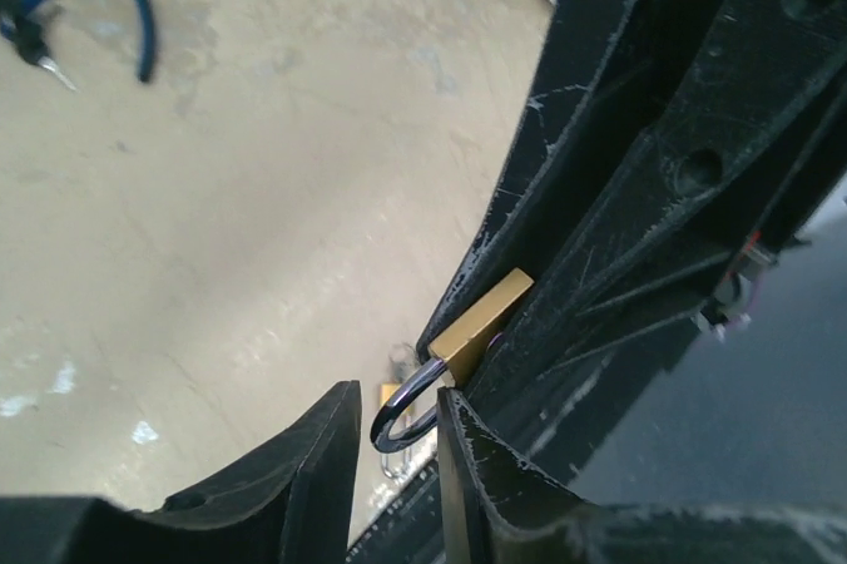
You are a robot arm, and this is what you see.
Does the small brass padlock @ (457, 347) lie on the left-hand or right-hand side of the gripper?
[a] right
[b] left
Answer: a
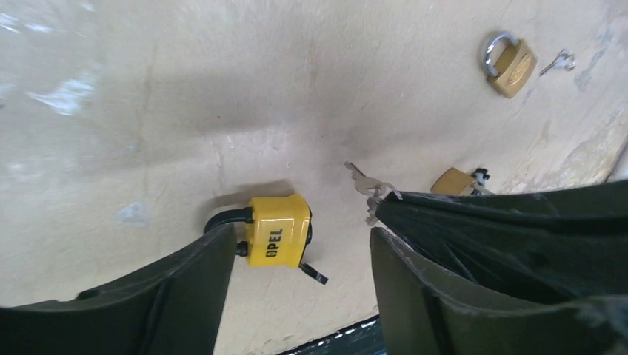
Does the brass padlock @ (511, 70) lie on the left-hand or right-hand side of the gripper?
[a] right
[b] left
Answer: a
